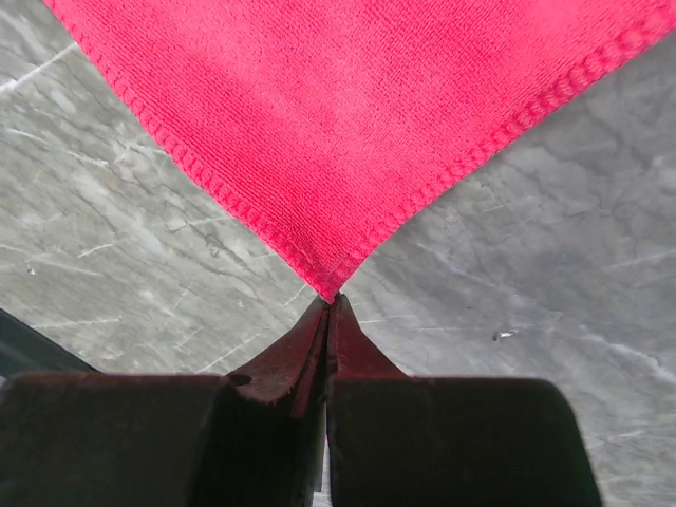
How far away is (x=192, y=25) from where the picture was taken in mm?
120

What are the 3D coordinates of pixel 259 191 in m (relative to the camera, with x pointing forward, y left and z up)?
(0.139, 0.029, 0.020)

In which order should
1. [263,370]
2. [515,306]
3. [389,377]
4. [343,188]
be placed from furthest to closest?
[515,306] → [343,188] → [263,370] → [389,377]

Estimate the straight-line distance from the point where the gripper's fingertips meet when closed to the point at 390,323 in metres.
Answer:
0.050

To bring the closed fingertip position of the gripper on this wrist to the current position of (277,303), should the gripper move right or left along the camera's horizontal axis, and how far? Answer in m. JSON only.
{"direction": "left", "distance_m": 0.028}

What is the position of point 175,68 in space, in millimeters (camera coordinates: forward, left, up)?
(127, 52, 56)

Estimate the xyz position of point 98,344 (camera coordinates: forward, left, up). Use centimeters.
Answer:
(28.0, 16.9, -6.4)

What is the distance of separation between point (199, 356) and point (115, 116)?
0.154 m

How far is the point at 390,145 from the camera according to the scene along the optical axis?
12.7 centimetres

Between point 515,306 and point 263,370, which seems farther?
point 515,306

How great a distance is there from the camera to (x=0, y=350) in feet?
1.057

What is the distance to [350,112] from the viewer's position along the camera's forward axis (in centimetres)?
12.4

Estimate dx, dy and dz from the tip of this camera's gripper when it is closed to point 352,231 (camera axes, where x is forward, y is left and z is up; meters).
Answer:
(-0.008, -0.007, 0.025)

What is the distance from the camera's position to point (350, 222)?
0.141 metres

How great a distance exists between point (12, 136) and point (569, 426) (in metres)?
0.222

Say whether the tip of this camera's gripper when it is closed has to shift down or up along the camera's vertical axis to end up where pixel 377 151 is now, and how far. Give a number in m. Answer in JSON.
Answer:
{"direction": "up", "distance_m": 0.049}

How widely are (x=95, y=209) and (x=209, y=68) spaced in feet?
0.347

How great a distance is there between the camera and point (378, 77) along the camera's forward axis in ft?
0.385

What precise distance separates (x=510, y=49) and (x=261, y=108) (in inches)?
2.86

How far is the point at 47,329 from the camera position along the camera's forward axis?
0.935ft

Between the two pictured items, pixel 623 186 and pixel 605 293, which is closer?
pixel 623 186

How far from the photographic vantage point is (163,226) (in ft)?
0.612

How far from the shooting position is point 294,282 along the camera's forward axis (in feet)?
0.618

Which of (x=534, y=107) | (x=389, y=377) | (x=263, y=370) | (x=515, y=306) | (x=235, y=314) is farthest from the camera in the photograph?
(x=235, y=314)

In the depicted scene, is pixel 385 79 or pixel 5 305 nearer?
pixel 385 79

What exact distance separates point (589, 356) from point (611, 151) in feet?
0.309
